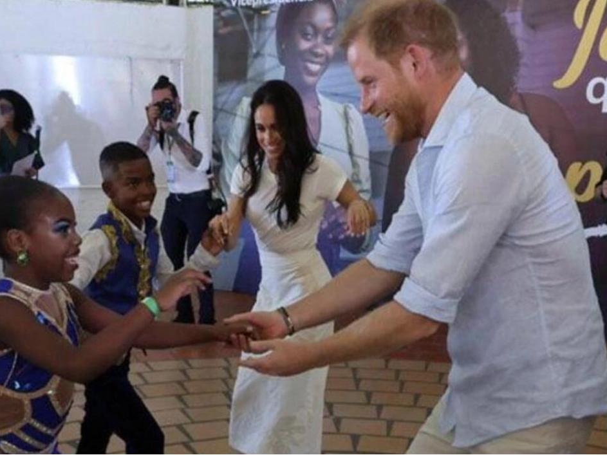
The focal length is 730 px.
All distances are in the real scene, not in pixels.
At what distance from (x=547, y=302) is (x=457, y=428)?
0.37 metres

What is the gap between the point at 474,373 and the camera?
1556 millimetres

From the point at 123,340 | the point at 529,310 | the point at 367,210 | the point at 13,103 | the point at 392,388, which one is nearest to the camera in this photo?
the point at 529,310

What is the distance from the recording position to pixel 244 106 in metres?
6.48

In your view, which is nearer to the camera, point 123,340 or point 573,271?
point 573,271

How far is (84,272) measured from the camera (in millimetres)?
2357

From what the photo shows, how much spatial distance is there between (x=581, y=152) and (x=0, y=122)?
4.62m

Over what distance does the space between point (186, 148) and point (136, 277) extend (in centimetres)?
317

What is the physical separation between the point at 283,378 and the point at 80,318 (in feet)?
3.48

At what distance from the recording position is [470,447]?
5.26 ft

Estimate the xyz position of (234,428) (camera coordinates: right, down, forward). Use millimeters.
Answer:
(-290, 849, 3051)

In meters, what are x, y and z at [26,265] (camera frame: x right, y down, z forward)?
(-0.71, 0.10, 1.82)

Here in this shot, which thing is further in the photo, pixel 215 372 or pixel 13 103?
pixel 13 103

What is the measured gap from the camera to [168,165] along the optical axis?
18.7 ft

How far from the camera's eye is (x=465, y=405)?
63.1 inches

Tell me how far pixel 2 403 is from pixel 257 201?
1572 millimetres

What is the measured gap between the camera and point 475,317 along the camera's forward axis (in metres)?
1.53

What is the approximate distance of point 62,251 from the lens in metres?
1.82

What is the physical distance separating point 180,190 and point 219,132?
1225 mm

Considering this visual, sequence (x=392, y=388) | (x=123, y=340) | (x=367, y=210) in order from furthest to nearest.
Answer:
(x=392, y=388) > (x=367, y=210) > (x=123, y=340)

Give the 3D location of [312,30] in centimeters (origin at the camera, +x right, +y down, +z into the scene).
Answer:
(7, -165, 611)

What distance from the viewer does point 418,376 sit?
14.8 ft

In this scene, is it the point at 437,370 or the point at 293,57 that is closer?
the point at 437,370
